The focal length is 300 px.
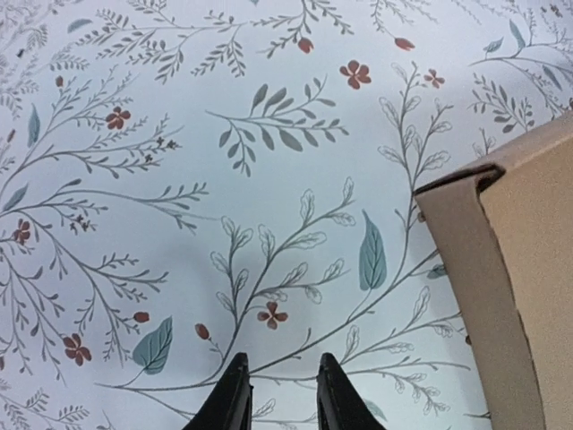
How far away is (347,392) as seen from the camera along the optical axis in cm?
6.8

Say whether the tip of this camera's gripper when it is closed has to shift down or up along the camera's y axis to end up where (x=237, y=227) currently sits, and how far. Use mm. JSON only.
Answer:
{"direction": "up", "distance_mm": 45}

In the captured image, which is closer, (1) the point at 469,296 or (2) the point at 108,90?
(1) the point at 469,296

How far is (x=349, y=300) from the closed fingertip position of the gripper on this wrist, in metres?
0.048

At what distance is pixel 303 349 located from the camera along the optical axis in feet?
0.414

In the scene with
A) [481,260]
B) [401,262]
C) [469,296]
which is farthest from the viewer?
[401,262]

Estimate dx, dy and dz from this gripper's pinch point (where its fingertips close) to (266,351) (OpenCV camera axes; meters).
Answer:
(-0.008, 0.010, 0.034)

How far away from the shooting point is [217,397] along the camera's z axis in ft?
0.217

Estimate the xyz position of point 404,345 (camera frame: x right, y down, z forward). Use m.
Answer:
(0.056, 0.063, 0.126)

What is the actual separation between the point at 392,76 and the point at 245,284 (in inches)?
5.02

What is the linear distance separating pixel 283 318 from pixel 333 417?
60 millimetres

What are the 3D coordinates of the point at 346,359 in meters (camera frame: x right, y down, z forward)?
(0.028, 0.068, 0.125)

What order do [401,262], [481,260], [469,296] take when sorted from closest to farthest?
[481,260] → [469,296] → [401,262]

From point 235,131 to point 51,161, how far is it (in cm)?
11.2

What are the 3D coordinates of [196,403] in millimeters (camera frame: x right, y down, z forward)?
(-42, 93, 123)

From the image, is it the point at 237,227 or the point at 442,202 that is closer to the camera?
the point at 442,202

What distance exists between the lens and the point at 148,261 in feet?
0.434

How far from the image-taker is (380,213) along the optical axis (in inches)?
5.28

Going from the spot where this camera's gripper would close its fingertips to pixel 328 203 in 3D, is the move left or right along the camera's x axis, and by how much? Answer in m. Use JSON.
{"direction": "right", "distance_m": 0.019}

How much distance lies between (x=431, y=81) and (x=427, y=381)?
156 millimetres

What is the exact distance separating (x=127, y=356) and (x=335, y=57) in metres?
0.186

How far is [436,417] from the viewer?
4.71 inches

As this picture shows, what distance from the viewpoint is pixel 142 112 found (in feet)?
0.467

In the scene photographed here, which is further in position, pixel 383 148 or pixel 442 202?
pixel 383 148

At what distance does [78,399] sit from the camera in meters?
0.122

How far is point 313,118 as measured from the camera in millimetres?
140

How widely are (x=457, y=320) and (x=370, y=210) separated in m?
0.071
